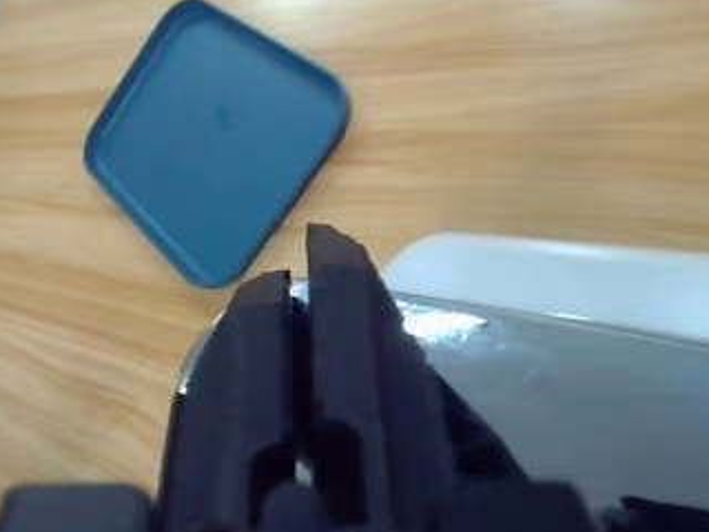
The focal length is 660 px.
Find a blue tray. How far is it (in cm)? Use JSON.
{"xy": [218, 127], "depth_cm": 48.5}
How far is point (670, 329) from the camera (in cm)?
10.1
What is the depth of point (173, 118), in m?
0.517
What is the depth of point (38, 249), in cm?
58.2
